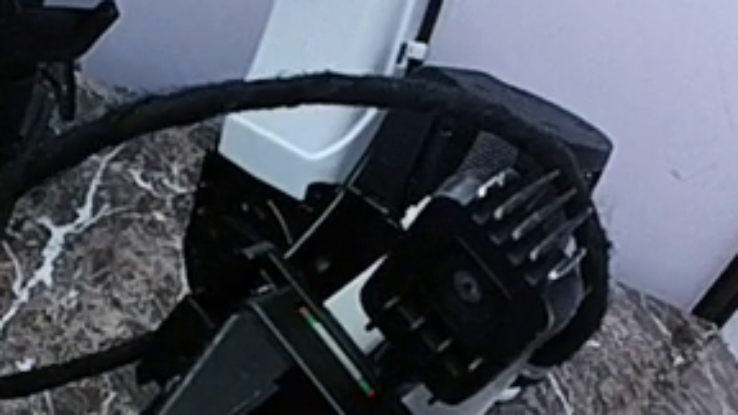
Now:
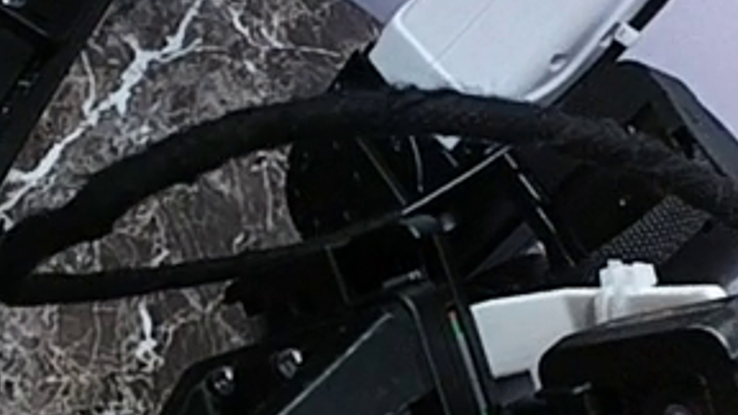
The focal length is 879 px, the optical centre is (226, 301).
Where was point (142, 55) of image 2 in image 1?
[57, 231]
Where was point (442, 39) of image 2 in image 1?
[265, 140]
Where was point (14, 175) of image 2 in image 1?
out of view
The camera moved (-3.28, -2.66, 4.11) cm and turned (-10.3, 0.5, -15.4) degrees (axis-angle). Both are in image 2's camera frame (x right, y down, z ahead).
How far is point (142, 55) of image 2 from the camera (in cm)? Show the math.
In image 1: (57, 231)
Lens distortion: too large to triangulate
Depth by eye ≈ 45.4 cm
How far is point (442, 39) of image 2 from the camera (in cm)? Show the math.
In image 1: (265, 140)
Lens distortion: too large to triangulate
Depth by eye ≈ 26.0 cm
